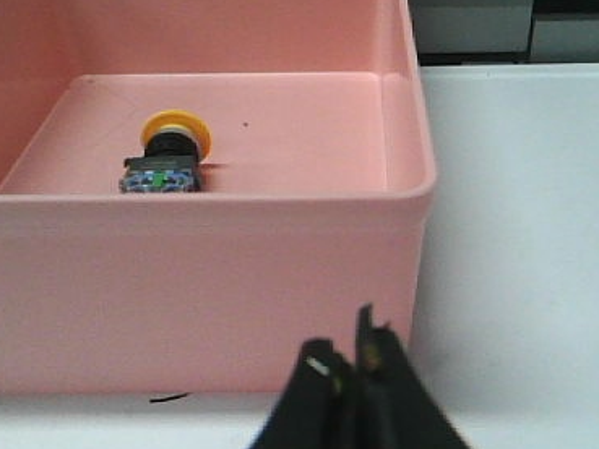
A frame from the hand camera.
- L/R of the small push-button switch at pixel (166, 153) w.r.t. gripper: Left
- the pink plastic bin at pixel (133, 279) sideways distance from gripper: Left by 7.6 cm
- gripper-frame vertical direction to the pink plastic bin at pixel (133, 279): Down
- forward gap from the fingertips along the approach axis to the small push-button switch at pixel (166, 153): 30.4 cm
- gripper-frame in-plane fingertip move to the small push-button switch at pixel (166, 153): Left by 9.6 cm and down by 6.5 cm
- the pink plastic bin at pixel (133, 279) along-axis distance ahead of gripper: 15.4 cm
